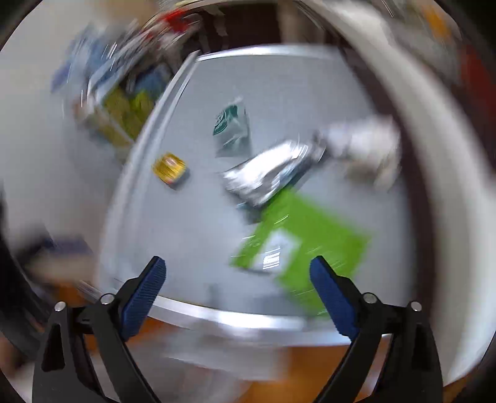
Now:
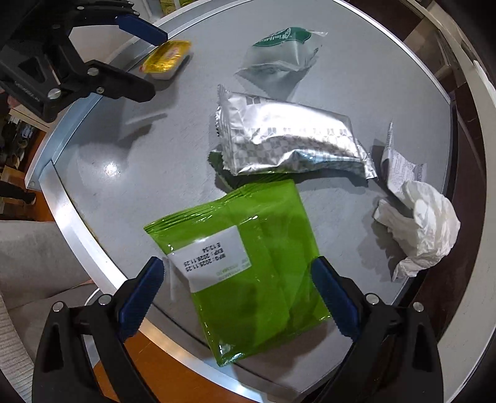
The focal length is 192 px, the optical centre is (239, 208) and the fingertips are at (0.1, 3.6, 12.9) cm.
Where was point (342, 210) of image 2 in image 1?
[321, 186]
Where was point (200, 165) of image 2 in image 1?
[234, 219]
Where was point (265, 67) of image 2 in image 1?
[228, 143]
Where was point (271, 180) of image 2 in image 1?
[278, 198]
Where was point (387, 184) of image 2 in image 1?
[332, 155]
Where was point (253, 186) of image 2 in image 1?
[270, 206]
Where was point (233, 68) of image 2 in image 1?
[213, 155]
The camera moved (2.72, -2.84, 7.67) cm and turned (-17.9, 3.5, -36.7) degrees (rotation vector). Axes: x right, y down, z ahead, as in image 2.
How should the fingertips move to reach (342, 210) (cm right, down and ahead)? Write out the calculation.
In image 1: (321, 186)
Lens distortion: too large to triangulate
Depth by eye ≈ 12.5 cm
Right of the camera ≈ 7.5 cm
Down from the camera ≈ 0.1 cm
Offset = (right, down, depth) - fingertips = (7.5, 0.1, 12.5) - (0.1, 3.6, 12.9) = (7.4, -3.5, -0.4) cm
Between the fingers? no
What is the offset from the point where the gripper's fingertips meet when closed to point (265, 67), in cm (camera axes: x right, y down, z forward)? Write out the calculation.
In image 1: (228, 143)
Lens distortion: too large to triangulate
Depth by eye ≈ 11.9 cm
Right of the camera ≈ 2.1 cm
Down from the camera ≈ -11.1 cm
Offset = (right, down, depth) - fingertips = (2.1, -11.1, 11.9) - (0.1, 3.6, 12.9) = (2.0, -14.7, -1.0) cm
Between the fingers? no
